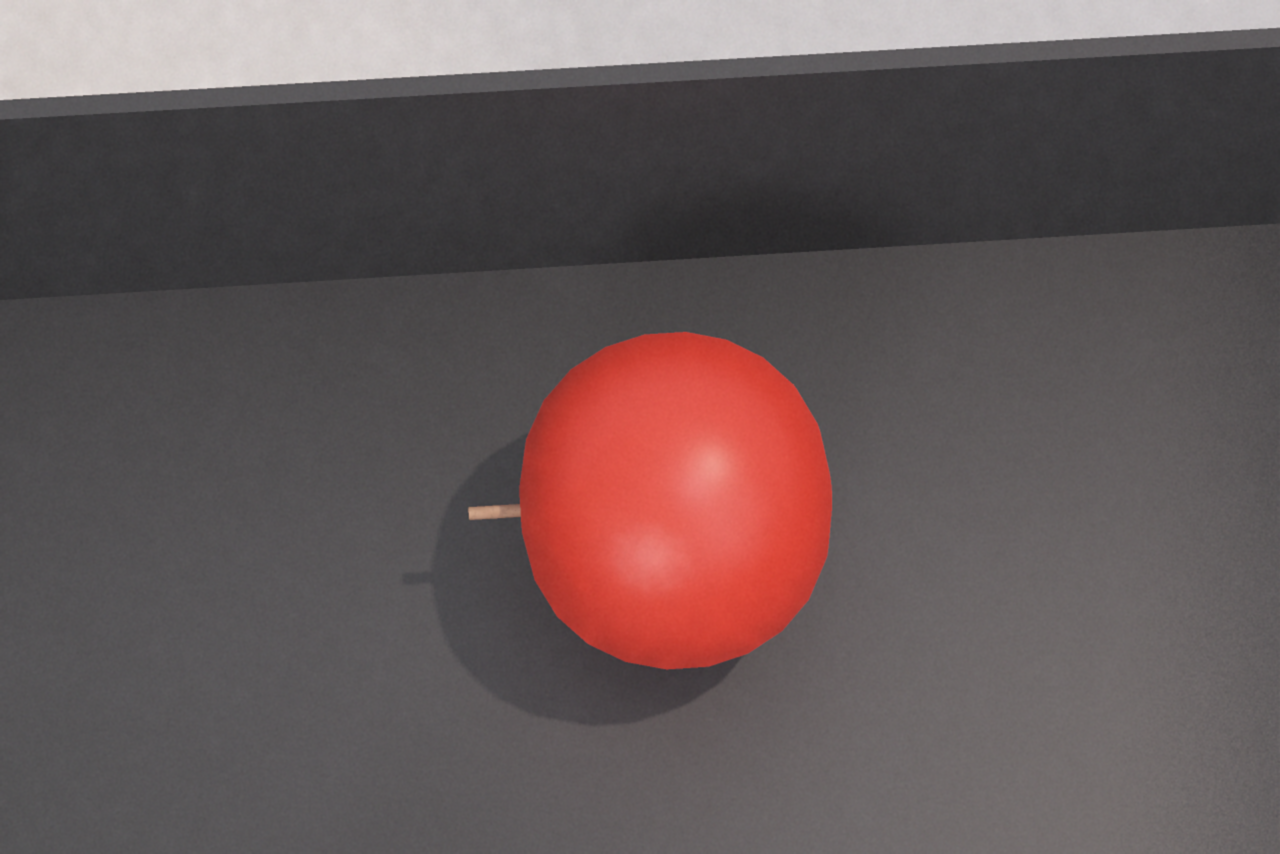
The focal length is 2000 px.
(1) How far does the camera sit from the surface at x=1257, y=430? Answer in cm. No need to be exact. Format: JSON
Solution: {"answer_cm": 43}
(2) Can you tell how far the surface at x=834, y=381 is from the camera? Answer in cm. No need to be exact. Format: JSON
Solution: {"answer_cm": 44}
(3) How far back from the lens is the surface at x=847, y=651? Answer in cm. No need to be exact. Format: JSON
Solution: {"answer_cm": 41}
